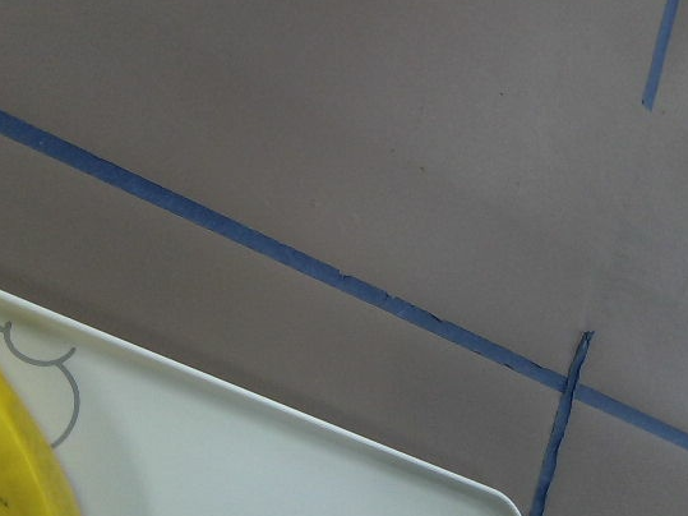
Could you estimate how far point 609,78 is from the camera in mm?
409

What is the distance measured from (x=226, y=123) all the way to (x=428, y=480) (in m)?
0.219

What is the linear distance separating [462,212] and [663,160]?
0.560 feet

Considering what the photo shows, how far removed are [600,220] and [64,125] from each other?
324 mm

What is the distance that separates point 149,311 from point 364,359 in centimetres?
11.5

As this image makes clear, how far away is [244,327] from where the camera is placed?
0.299 meters

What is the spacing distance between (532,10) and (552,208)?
0.131m

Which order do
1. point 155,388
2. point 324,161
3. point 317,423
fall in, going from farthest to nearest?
point 324,161 → point 317,423 → point 155,388

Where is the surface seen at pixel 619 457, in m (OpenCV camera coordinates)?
(0.173, 0.125, 0.379)

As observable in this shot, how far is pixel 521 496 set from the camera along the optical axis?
349 mm

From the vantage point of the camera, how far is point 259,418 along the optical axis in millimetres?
295

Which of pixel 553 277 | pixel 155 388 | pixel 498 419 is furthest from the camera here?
pixel 553 277

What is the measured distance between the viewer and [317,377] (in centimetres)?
31.0

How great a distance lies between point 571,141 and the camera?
39.0 cm

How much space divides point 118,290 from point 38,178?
0.207ft

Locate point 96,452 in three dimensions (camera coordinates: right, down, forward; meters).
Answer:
(-0.112, 0.088, 0.266)

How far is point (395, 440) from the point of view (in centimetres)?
32.3

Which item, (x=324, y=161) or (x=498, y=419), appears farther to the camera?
(x=498, y=419)

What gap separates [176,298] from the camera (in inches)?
11.33

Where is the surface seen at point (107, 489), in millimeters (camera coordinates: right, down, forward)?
(-107, 105, 266)

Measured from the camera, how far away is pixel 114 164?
0.929ft

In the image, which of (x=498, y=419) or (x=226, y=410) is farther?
(x=498, y=419)

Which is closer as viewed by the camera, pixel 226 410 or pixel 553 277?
pixel 226 410
